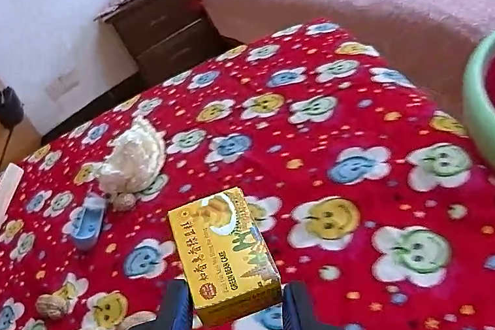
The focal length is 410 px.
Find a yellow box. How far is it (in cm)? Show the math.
Location: (227, 257)
Edge pixels: (183, 272), (264, 242)
Size in the image = √((264 − 183)² + (272 − 242)²) = 86 px
True size ≈ 2.6 cm
Distance from the camera = focal length × true size ÷ size in the image = 410 × 2.6 ÷ 86 = 12.4 cm
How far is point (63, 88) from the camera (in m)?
1.94
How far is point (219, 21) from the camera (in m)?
1.63
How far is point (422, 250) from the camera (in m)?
0.18
